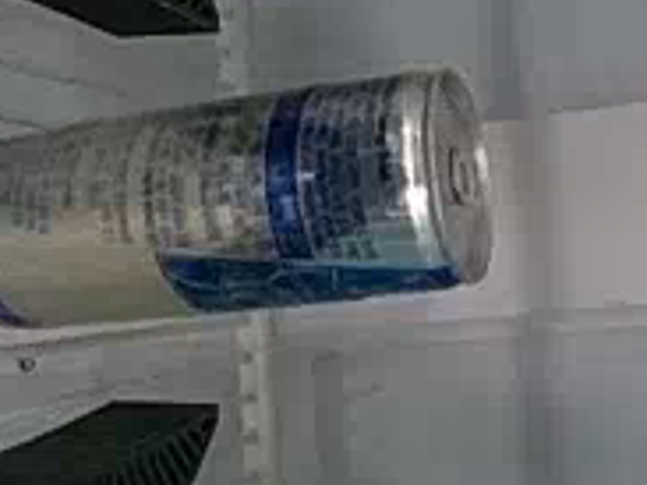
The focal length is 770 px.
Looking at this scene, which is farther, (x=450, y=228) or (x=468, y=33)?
(x=468, y=33)

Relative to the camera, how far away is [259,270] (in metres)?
0.182

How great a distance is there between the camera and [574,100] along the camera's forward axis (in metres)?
0.321

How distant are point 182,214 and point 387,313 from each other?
6.97 inches

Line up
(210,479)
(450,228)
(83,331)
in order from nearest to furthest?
(450,228) < (83,331) < (210,479)

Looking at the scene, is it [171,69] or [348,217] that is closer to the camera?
[348,217]

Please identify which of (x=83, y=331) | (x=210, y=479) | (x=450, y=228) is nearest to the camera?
(x=450, y=228)

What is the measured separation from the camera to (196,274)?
0.188m

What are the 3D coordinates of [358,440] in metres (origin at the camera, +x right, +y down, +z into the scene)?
(0.017, 0.092, 0.362)

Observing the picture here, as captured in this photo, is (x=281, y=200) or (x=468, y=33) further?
(x=468, y=33)

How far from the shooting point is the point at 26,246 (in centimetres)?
20.1

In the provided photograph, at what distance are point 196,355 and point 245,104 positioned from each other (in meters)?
0.167

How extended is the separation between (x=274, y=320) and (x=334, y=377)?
3.8 centimetres

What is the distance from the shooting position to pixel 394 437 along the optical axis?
356mm

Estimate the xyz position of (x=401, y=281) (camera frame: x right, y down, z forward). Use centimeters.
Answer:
(1.8, 0.9, 17.4)

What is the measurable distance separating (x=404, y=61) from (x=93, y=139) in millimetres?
186

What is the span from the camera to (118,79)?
12.00 inches

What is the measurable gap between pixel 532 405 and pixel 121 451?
221 millimetres

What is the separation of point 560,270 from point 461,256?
15.3cm

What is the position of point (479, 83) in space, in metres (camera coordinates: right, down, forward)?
(0.070, -0.072, 0.339)

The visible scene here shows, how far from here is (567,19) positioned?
322 mm

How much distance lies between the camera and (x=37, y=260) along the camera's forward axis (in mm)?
201

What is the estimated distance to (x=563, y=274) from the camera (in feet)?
1.010
